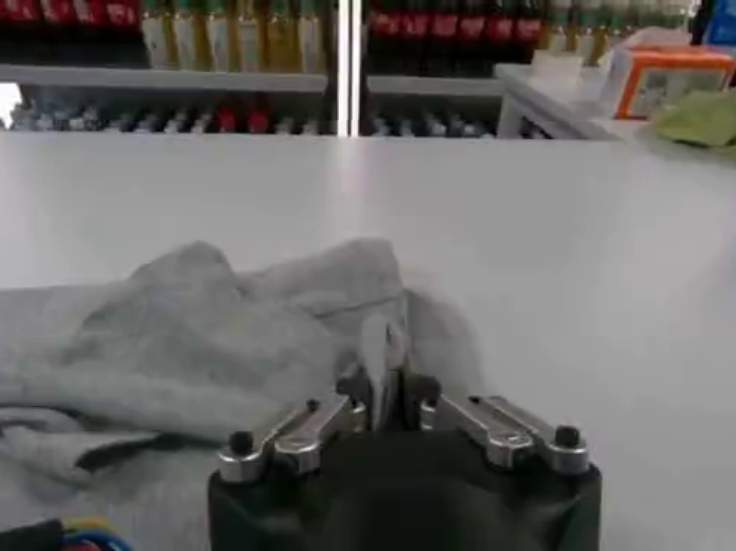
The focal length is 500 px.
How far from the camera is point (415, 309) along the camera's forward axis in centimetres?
29.2

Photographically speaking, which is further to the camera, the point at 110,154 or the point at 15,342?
the point at 110,154

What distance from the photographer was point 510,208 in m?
0.422

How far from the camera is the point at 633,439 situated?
0.698ft

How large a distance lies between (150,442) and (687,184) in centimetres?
53.0

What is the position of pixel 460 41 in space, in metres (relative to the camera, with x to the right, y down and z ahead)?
(0.232, -0.583, 1.237)

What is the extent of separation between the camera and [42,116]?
1.353 metres

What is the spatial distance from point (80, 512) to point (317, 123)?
133.7 centimetres

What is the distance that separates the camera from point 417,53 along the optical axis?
125.6 cm

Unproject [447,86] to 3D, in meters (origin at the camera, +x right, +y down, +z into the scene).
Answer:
(0.201, -0.479, 1.258)

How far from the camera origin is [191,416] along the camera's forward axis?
0.200 m

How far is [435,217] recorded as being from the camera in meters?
0.401

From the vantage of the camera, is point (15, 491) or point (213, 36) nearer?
point (15, 491)

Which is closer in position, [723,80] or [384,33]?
[723,80]

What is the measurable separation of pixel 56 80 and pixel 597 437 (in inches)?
55.00

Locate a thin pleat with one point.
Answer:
[382, 352]

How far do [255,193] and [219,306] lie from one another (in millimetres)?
187

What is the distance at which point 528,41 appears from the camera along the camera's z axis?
4.098 ft
